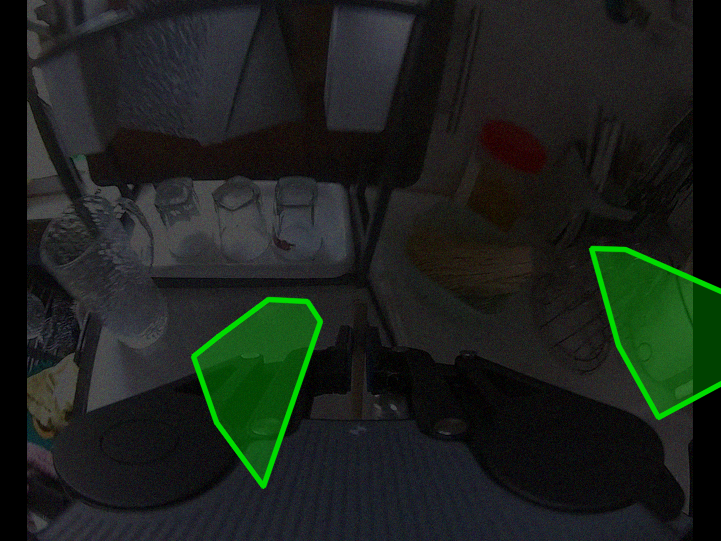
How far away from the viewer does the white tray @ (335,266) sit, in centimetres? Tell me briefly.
35.8 cm or so.
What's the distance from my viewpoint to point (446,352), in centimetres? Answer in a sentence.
It's about 34.1 cm away.
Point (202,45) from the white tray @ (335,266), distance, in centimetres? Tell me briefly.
Close to 26.7 cm.
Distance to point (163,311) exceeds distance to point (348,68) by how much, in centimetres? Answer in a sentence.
That's about 12.1 cm.
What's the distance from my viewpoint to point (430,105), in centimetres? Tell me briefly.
Somewhere near 30.1 cm.
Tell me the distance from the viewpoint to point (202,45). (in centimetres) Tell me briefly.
Approximately 14.5 cm.
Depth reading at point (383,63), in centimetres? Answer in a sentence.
Point (383,63) sits about 17.3 cm away.
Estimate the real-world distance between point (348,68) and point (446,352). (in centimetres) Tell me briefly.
Best guess: 30.2 cm.
